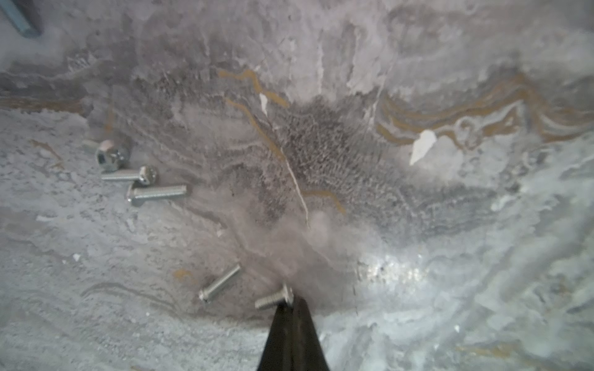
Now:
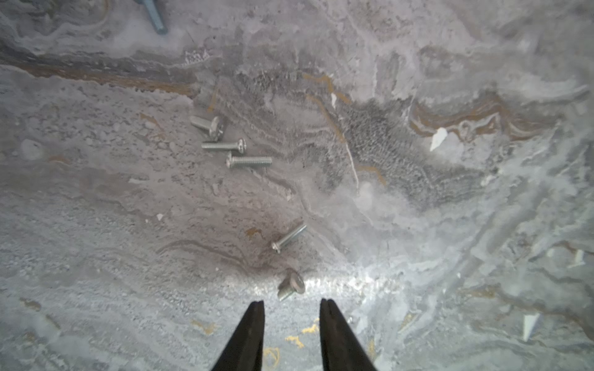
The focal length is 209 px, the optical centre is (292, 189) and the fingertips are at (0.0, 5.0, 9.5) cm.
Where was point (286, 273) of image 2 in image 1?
[227, 320]
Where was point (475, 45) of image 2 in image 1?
out of view
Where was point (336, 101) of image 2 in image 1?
[268, 104]
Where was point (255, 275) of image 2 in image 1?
[190, 321]
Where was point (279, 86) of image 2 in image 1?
[188, 91]
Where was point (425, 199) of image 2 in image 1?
[405, 232]
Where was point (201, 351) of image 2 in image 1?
out of view
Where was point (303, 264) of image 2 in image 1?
[246, 311]
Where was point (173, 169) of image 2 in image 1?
[80, 204]
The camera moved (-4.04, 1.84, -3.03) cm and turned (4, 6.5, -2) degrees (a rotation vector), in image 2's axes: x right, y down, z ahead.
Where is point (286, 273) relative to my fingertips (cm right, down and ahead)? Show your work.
Match in image 1: (227, 320)
Lens distortion: small
Corrected for the turn = (227, 320) rotated by (-4, -6.5, 2) degrees = (191, 345)
Disparity in x = 191 - 286 = -95 px
Pixels from centre = 191 - 292 = -101 px
Depth = (focal length × move right - pixels from centre × move ahead) / disparity = (209 × (-4.04) - (-101) × (-3.03)) / (-95) = (-844.36 - 306.03) / (-95) = -1150.39 / (-95) = 12.1 cm
Right of the camera ≈ -0.3 cm
Down from the camera ≈ 4.5 cm
From the fingertips = (right, down, depth) - fingertips = (-0.3, 4.5, 12.1) - (0.0, 5.0, 9.5) = (-0.3, -0.5, 2.6) cm
Is that point where the fingertips would close? no
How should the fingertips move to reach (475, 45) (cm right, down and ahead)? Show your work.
Match in image 1: out of view, so can't triangulate
Depth by eye ≈ 10.8 cm
Right of the camera ≈ 9.5 cm
Down from the camera ≈ -7.0 cm
From the fingertips = (right, down, depth) - fingertips = (9.5, -7.0, 10.8) - (0.0, 5.0, 9.5) = (9.5, -12.0, 1.3) cm
Is that point where the fingertips would close? no
